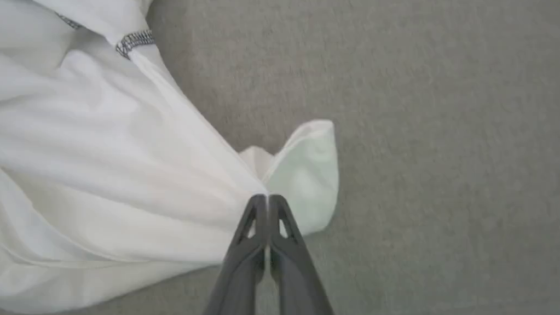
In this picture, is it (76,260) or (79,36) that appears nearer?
(76,260)

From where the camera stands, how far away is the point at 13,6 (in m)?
0.165

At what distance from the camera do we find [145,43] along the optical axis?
0.164 metres

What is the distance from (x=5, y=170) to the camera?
147mm

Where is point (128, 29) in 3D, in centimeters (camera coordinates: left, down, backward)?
(9.3, -7.9, -16.3)

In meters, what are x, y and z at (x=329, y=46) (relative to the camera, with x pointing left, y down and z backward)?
(-0.033, -0.074, -0.185)

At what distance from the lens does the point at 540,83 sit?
163 millimetres

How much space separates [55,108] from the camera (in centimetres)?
15.9

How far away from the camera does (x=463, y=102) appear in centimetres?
16.2

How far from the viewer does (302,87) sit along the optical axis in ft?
0.570

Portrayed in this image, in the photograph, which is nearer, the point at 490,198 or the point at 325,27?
the point at 490,198

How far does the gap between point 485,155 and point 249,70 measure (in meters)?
0.150

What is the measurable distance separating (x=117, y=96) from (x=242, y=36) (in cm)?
9.3

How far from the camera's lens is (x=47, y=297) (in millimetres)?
140

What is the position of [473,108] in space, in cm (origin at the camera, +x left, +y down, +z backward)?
(-11.2, -2.9, -16.1)

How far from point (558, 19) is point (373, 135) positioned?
16.5 centimetres

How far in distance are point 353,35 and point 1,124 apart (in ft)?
0.769

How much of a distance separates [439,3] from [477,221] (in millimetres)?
153

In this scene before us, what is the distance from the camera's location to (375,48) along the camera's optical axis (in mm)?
182

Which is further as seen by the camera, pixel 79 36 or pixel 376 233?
pixel 79 36
